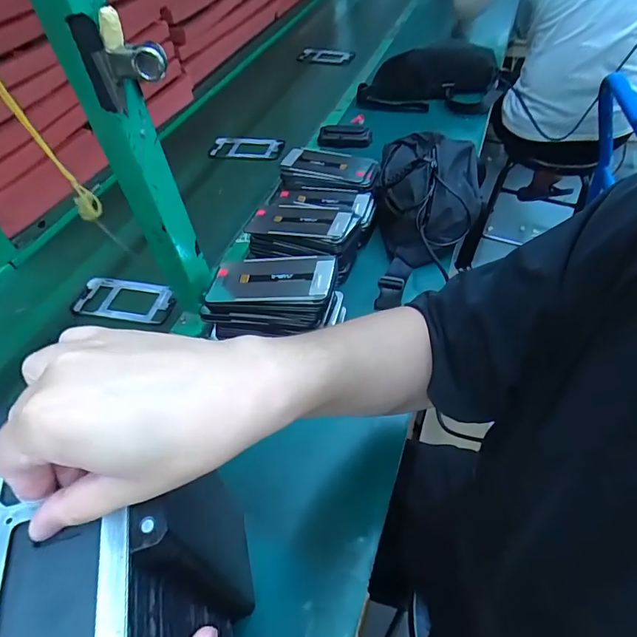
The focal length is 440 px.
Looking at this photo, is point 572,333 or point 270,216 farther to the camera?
point 270,216

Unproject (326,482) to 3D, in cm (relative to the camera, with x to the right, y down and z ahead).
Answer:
(0.8, 17.3, 46.2)

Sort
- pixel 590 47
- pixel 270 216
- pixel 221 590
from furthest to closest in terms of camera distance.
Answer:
pixel 590 47 → pixel 270 216 → pixel 221 590

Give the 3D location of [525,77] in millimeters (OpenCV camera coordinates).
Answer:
(621, -723, 1316)

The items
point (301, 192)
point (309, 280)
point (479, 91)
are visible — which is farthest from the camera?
point (479, 91)

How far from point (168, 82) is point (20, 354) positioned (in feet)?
2.420

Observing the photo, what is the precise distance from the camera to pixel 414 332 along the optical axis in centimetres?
33.7

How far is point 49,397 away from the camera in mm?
179

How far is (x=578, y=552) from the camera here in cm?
25.4

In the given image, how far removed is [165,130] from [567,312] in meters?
1.131

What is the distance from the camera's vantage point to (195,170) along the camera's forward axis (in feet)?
3.012

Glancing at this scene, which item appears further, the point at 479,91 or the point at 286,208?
the point at 479,91

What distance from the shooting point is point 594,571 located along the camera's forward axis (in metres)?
0.240

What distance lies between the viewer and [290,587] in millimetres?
406

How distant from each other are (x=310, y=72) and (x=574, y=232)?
1178mm

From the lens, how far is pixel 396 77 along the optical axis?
1.015 m

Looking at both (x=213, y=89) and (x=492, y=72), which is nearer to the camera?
(x=492, y=72)

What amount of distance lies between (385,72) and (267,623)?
1.084 meters

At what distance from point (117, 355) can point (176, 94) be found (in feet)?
3.374

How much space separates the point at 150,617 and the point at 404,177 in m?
0.622

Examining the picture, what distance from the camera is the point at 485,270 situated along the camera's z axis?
0.354 metres

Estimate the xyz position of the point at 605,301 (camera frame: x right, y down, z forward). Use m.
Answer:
(0.167, -0.010, 0.255)

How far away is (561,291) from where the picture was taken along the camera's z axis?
0.276 m
